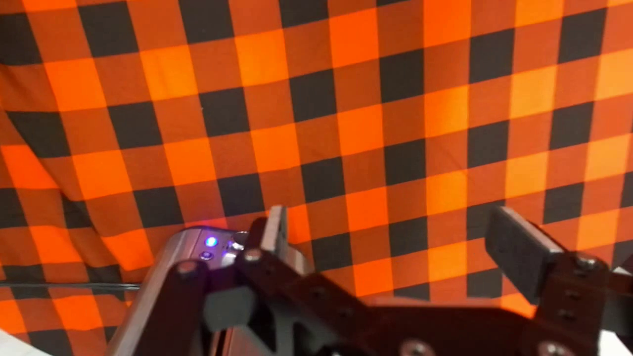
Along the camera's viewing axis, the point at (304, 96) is 0.320 meters out.
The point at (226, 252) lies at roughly 0.309 meters from the camera.
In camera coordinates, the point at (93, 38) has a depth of 0.298 meters.
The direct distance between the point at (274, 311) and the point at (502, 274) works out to 0.363 meters.
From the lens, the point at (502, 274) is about 0.388 meters away.
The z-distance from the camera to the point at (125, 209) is 0.345 meters.
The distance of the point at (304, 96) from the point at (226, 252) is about 0.151 meters.
